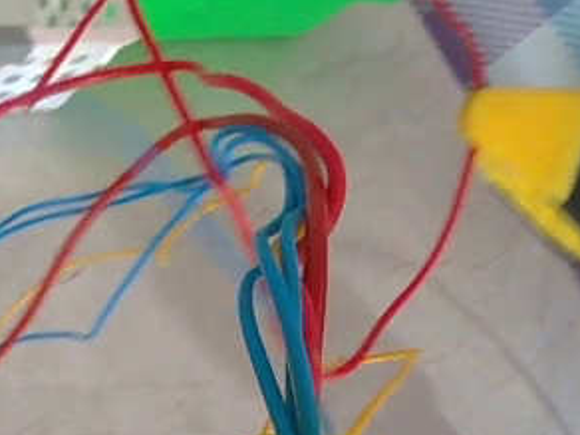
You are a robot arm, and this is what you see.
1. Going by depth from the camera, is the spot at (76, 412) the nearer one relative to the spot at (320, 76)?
Yep
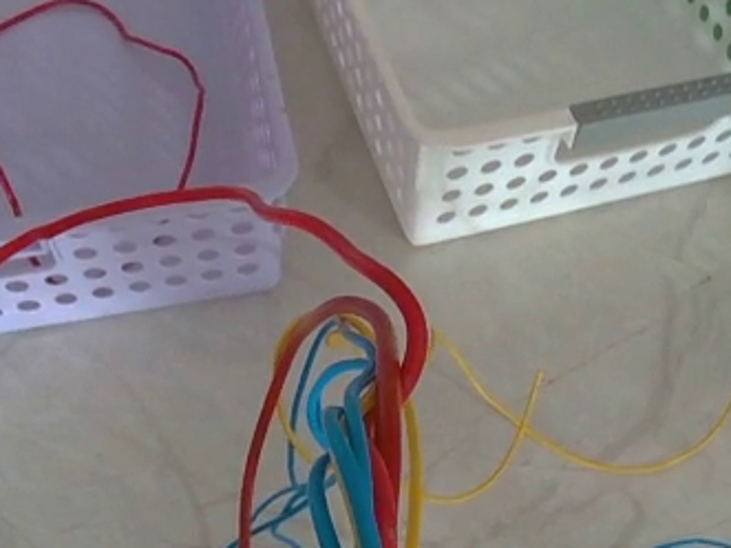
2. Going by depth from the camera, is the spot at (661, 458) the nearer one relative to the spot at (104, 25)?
Yep
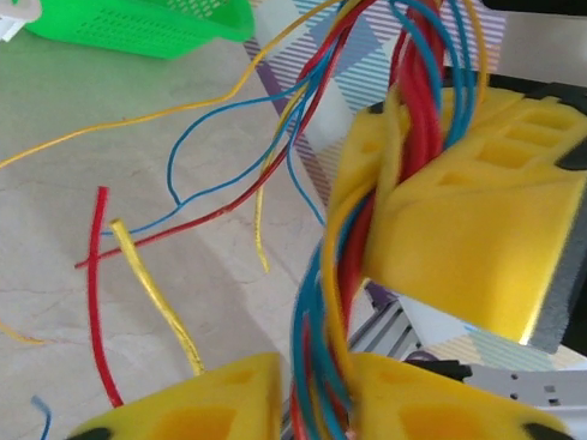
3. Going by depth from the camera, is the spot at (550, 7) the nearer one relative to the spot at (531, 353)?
Yep
